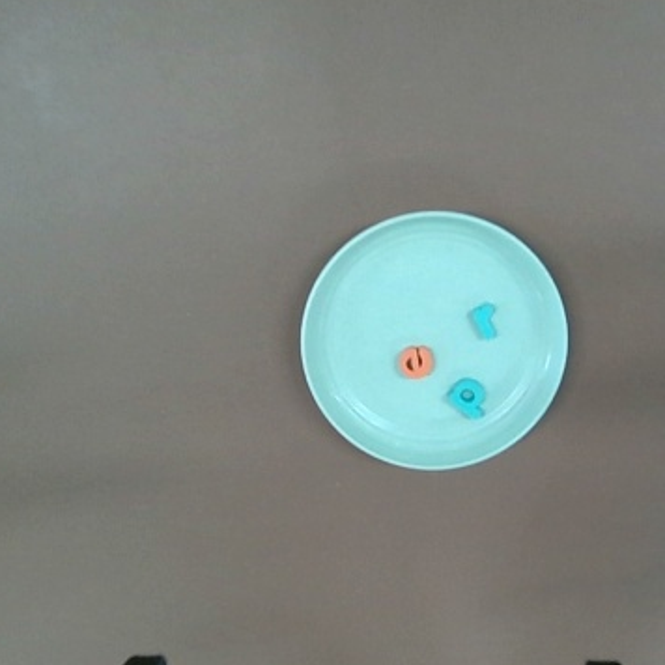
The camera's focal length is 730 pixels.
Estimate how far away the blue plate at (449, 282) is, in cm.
54.5
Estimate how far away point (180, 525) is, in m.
0.618
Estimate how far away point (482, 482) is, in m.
0.608
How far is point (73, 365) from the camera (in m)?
0.564
